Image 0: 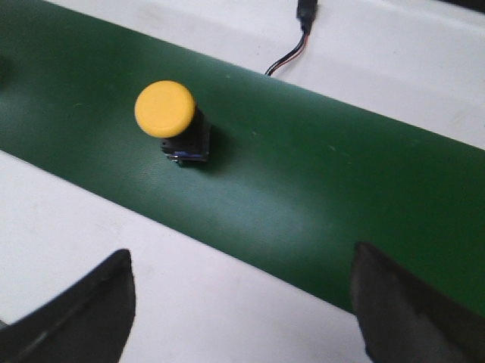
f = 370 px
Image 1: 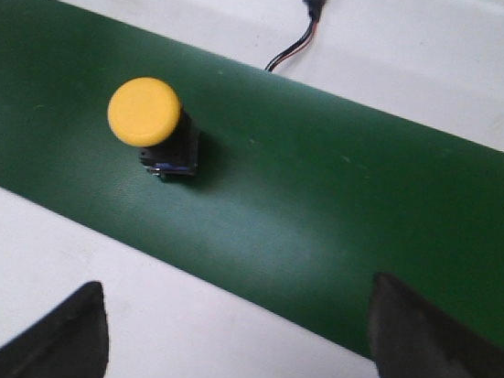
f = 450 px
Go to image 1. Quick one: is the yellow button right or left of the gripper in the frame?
left
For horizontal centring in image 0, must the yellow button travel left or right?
right
